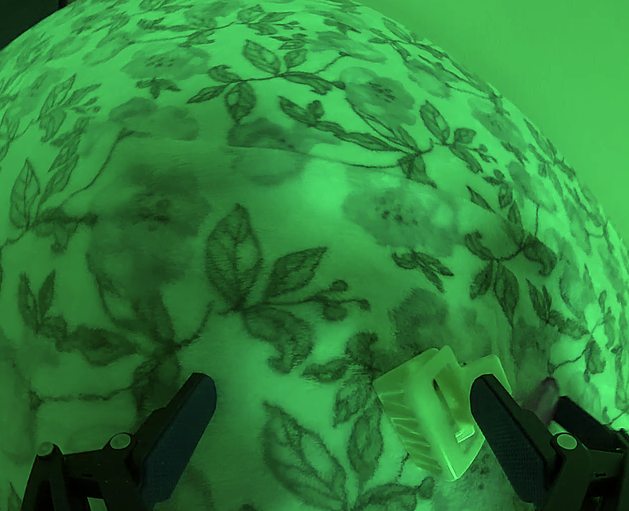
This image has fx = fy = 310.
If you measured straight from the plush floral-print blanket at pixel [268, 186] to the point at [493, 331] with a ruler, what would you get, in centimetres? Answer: 14.8 cm.
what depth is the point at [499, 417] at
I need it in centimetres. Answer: 7.5 cm.
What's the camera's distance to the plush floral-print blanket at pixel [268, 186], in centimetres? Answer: 14.9 cm.
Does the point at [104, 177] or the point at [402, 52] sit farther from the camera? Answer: The point at [402, 52].
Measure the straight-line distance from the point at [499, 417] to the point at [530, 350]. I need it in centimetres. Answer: 11.0 cm.
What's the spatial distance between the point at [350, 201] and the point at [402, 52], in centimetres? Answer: 22.0 cm.
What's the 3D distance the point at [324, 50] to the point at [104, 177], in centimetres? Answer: 20.3 cm.
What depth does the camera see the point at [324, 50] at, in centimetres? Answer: 22.6 cm.
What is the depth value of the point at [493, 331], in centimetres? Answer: 15.1 cm.
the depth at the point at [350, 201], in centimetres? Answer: 15.7 cm.
